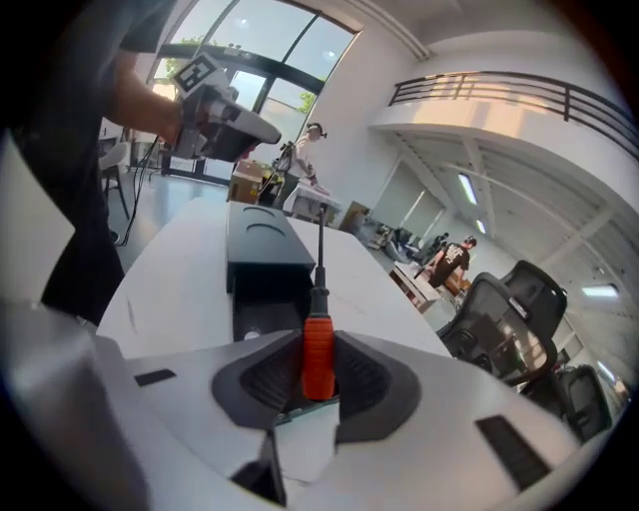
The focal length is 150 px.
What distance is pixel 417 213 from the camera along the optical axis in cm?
468.3

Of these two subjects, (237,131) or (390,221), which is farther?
(390,221)

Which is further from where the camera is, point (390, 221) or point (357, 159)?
point (390, 221)

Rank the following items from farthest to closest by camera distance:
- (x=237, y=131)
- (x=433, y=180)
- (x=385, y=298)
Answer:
(x=433, y=180) → (x=385, y=298) → (x=237, y=131)

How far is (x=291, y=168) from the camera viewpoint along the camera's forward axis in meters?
1.97

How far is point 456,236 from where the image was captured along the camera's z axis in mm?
4514

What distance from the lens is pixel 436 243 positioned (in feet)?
16.61

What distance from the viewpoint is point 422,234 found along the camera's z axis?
5.39 m

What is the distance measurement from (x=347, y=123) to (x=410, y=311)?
355.2 centimetres

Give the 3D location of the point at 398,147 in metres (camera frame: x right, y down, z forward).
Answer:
(1.932, -2.697, 3.019)

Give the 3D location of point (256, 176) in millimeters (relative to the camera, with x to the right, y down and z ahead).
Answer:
(-1064, -1299, 2180)

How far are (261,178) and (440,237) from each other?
6337 millimetres

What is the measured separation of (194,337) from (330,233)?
603mm

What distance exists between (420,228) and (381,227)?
2050 mm

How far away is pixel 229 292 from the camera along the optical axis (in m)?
0.23

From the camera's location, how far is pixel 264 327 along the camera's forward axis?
8.66 inches

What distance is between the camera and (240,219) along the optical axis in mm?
307

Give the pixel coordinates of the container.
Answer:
(263, 299)

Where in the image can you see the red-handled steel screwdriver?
(318,355)
